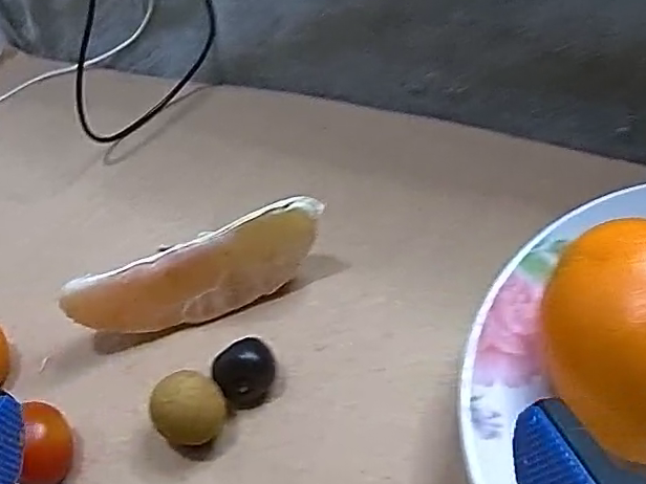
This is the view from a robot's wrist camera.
Input: Which way, left or right, should the tan longan at [188, 408] be pushed, as seen from the camera, to bring it to the middle of the picture?
(A) right
(B) left
Output: A
Input: Would lifting the tan longan at [188, 408] straight up in the picture leave it on the left side of the image?
(A) no
(B) yes
Output: B
Input: Rotate this image 180 degrees: would the peeled pomelo segment at [196, 275] then appear higher than the tan longan at [188, 408]?
(A) yes
(B) no
Output: B
